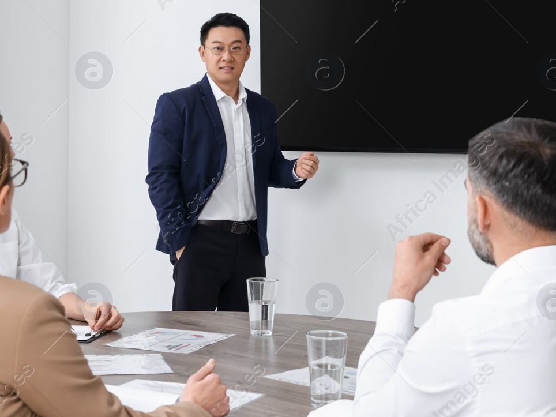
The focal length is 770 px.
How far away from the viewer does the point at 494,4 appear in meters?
3.70

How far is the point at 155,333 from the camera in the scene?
2.14 m

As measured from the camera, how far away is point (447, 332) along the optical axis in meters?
1.26

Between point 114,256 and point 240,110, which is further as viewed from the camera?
point 114,256

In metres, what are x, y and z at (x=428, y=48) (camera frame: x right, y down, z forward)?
(0.72, -0.77, 3.78)

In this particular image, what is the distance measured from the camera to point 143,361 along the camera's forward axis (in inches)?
72.0

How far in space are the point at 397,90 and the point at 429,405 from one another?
2732mm

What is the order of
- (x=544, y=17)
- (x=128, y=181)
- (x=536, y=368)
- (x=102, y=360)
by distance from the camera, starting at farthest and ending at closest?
(x=128, y=181) > (x=544, y=17) > (x=102, y=360) > (x=536, y=368)

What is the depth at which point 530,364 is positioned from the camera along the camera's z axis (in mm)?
1235

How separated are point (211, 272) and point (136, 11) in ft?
5.30

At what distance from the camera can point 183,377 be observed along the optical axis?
172 centimetres

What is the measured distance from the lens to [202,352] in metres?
1.95

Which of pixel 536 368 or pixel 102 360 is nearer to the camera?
pixel 536 368

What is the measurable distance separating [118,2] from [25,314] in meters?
3.39

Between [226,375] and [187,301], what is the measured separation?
1766 mm

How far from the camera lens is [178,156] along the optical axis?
11.7ft

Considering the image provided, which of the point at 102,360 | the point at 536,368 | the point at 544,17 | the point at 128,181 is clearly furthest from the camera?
the point at 128,181

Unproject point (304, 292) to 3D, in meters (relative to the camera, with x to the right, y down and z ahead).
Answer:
(0.14, 0.45, 4.13)

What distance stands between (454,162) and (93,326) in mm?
2350

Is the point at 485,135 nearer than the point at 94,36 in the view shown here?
Yes

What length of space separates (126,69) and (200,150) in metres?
0.98

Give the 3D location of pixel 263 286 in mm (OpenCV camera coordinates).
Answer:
(-39, 213, 2103)

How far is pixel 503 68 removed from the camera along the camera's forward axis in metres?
3.71
